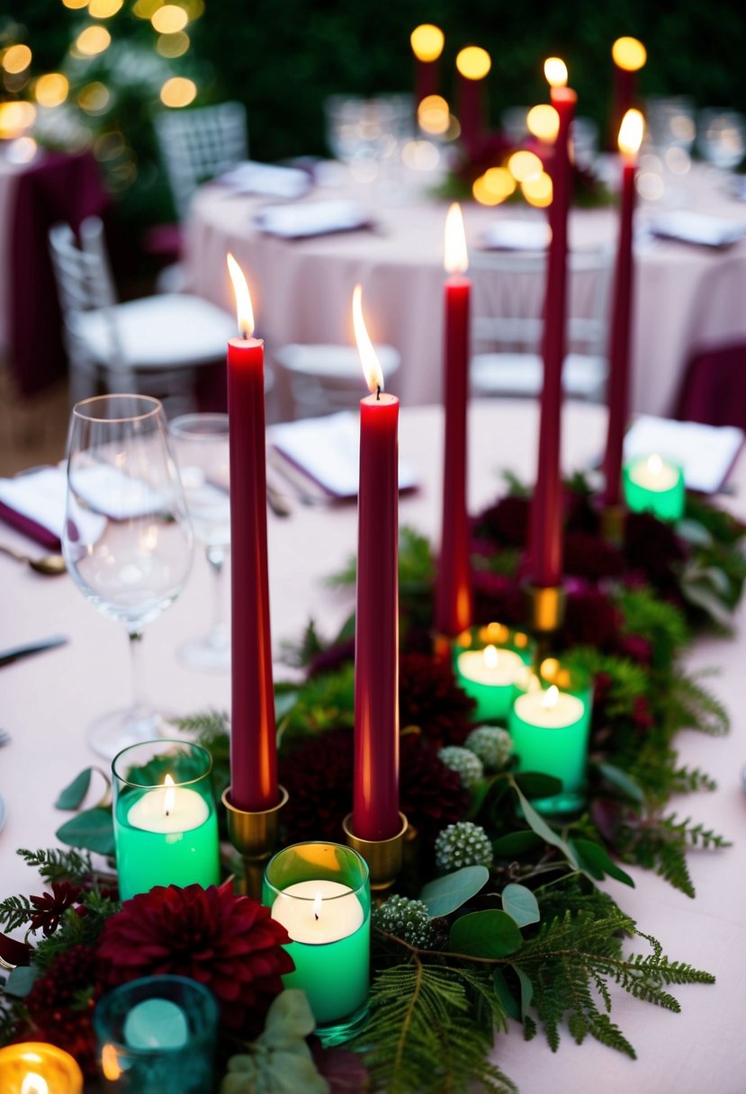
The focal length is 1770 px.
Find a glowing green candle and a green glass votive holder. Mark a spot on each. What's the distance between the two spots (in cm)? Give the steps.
Glowing green candle: pixel (654, 487), depth ≈ 142.6 cm
Green glass votive holder: pixel (325, 930), depth ≈ 87.9 cm
Difference across the image ≈ 34.5 cm
Depth difference = 142.6 − 87.9 = 54.7 cm
Total distance = √(difference across the image² + depth difference²) = √(34.5² + 54.7²) = 64.7 cm
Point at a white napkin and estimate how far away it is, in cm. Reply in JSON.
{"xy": [328, 452], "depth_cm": 161.7}
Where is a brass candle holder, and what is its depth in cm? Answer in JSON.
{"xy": [253, 839], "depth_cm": 95.9}
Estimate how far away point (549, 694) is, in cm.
108.3
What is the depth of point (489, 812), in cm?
103.7
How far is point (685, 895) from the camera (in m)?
1.04
